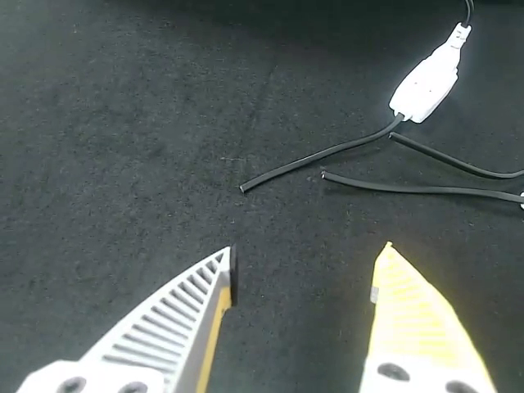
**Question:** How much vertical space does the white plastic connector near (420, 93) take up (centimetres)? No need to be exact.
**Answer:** 5 cm.

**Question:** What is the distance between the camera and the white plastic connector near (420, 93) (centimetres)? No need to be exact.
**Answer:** 26 cm.

